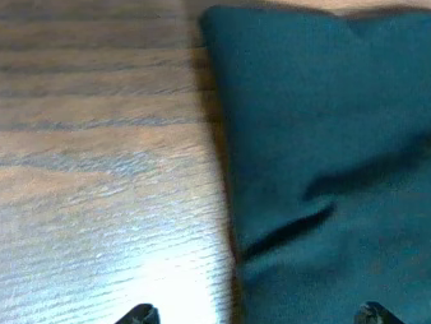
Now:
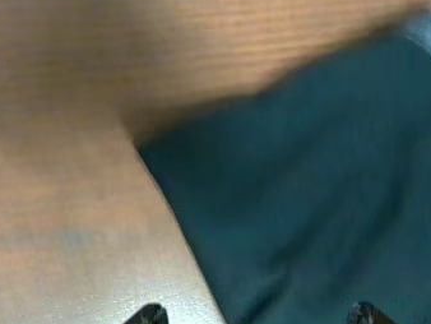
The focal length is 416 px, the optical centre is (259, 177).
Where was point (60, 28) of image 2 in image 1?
out of view
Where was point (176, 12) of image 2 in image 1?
out of view
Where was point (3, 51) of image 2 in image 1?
out of view
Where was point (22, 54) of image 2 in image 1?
out of view
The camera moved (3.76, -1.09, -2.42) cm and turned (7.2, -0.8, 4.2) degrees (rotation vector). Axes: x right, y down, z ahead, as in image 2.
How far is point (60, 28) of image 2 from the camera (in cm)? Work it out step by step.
Match in image 1: out of view, so can't triangulate
Depth by eye ≈ 22.0 cm
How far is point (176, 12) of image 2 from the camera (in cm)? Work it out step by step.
Match in image 1: out of view, so can't triangulate
Depth by eye ≈ 24.1 cm
